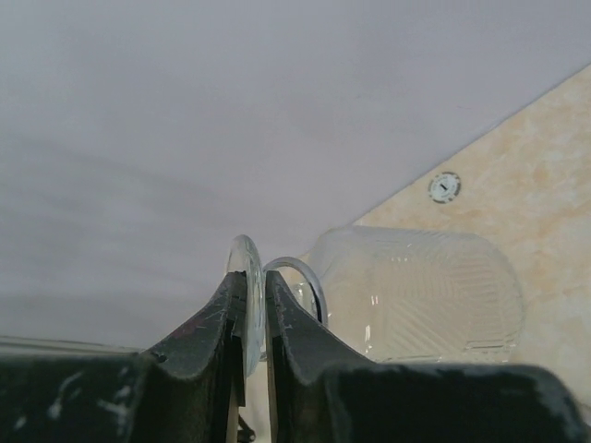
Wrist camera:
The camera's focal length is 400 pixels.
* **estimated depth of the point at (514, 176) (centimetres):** 45
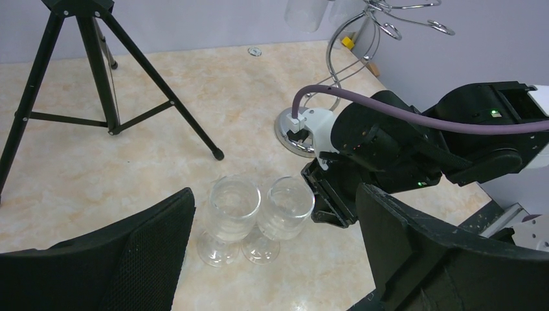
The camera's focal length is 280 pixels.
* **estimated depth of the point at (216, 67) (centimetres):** 73
